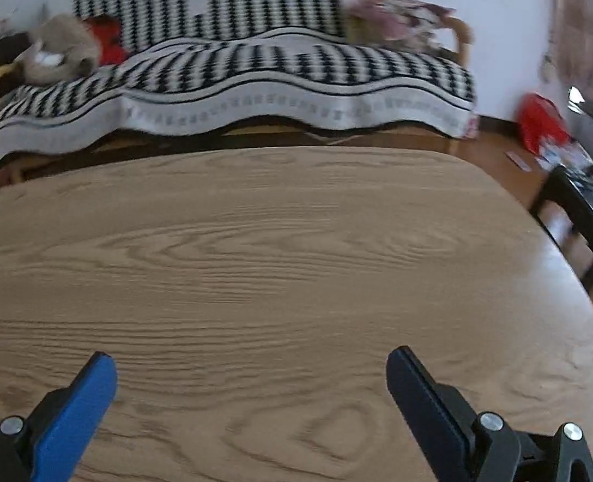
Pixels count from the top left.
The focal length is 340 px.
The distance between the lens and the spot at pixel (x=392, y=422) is nineteen centimetres.
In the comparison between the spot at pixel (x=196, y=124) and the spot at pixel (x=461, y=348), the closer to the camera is the spot at pixel (x=461, y=348).
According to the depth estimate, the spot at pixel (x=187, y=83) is eighty centimetres from the camera.
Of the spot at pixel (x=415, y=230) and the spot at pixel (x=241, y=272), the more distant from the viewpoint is the spot at pixel (x=415, y=230).
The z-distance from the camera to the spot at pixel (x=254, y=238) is thirty-two centimetres.
